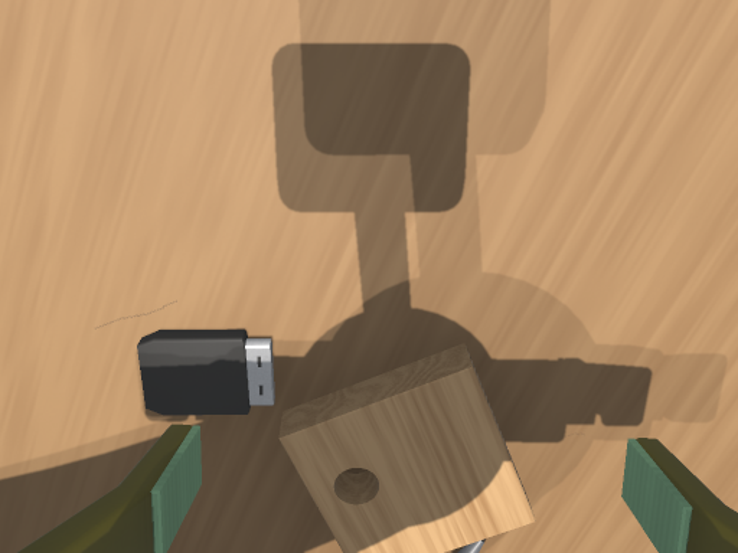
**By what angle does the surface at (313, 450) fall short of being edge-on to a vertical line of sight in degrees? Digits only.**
90

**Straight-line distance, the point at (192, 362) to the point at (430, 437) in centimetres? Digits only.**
8.4

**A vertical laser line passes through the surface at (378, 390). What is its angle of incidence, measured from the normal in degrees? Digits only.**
90

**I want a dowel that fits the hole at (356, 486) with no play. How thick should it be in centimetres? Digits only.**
1.6

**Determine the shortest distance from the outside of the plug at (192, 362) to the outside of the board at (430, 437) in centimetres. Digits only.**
0.6

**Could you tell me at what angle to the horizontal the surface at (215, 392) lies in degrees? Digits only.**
0

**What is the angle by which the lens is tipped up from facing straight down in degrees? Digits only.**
22

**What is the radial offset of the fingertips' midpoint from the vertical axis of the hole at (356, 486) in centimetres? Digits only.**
5.2

